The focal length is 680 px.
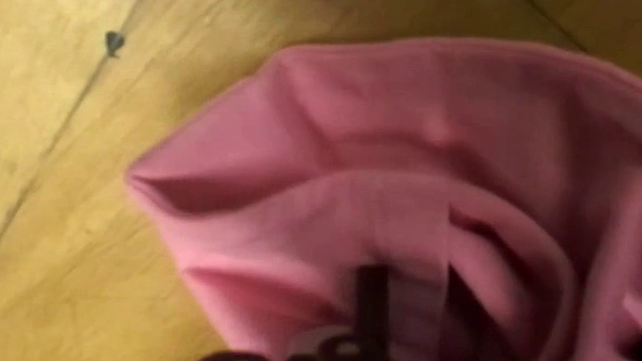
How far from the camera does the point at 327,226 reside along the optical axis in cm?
15.8

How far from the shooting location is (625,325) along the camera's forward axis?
0.14 meters

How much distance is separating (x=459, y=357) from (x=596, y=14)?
87 mm

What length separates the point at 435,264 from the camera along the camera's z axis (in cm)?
15.5

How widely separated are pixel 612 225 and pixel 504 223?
0.02 meters

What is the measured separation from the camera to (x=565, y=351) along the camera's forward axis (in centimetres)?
14.3

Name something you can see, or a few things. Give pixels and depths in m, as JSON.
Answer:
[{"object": "pink t-shirt", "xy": [446, 100], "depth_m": 0.153}]

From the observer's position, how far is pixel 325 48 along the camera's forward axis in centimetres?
16.0

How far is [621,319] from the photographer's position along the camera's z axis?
138 mm

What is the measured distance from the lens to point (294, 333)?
0.548ft

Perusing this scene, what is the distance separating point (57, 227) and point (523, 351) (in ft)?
0.43

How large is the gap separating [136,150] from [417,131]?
0.07 m

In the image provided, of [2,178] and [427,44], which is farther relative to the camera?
[2,178]

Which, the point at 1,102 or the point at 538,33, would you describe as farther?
the point at 1,102

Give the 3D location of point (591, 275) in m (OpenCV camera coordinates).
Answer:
(0.058, 0.020, 0.141)

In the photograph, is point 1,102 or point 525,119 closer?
point 525,119

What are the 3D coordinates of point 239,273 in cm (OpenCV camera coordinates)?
(-1.9, 2.3, 16.7)

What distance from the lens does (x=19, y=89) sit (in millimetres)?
179
